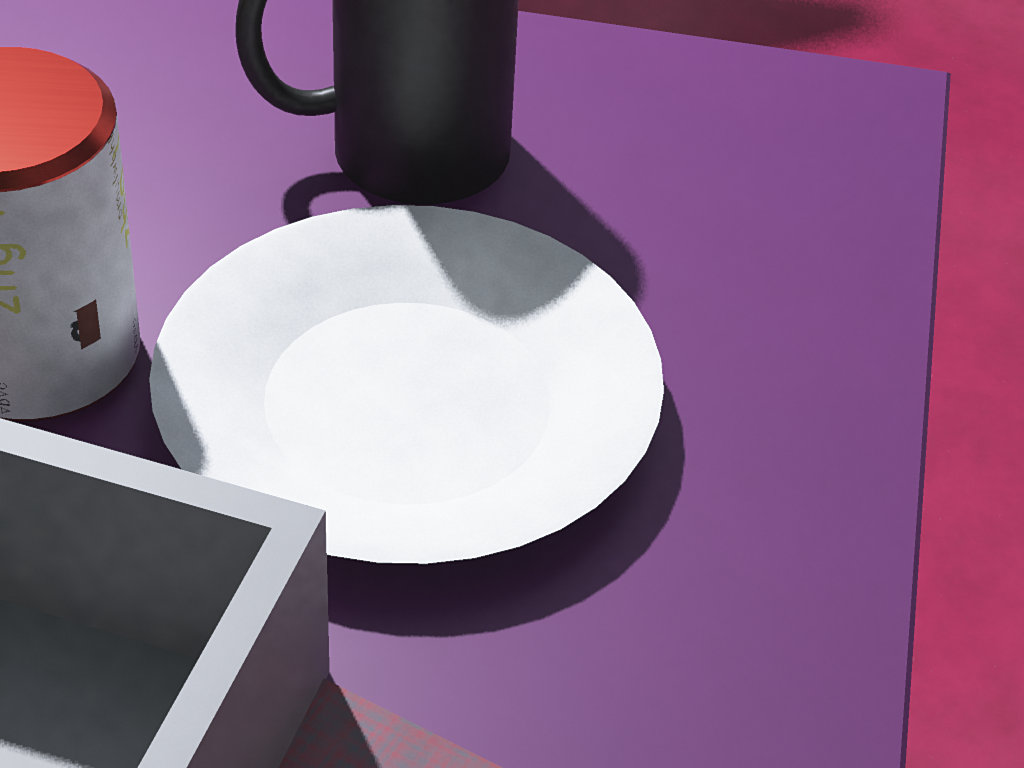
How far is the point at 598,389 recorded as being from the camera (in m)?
0.760

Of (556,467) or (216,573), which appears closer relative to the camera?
(216,573)

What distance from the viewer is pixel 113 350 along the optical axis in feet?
2.454

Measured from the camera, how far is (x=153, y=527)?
0.640 metres

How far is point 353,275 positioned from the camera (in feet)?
2.623

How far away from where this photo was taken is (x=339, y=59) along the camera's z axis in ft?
2.695

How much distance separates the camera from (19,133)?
69.0cm

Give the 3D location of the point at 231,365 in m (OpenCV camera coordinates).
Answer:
(-0.098, -0.006, 0.762)

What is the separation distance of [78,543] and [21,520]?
0.019 meters

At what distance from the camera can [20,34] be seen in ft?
2.994

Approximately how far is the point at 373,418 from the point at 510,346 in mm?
61

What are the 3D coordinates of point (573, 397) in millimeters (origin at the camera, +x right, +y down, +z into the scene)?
(22, 5, 761)

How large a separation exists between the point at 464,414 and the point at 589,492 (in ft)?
0.211

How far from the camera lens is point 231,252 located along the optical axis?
792 millimetres

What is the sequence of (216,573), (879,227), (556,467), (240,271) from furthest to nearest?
(879,227) > (240,271) > (556,467) > (216,573)

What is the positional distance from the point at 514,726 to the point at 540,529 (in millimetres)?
68
